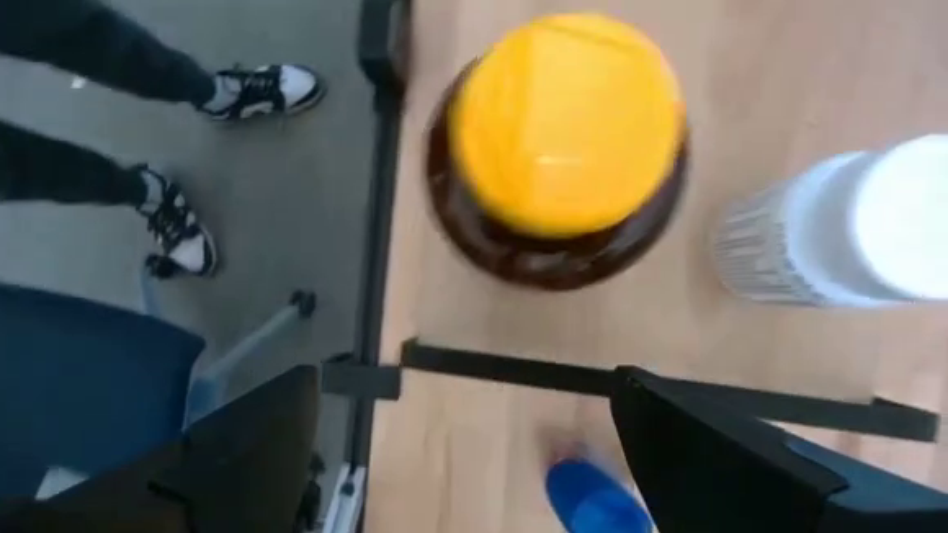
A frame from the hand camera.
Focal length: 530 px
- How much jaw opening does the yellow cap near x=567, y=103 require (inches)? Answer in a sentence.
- The estimated width of the yellow cap near x=567, y=103 is 1.8 inches.
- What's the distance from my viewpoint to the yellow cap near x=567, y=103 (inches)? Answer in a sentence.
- The distance from the camera to the yellow cap near x=567, y=103 comes out to 4.1 inches.
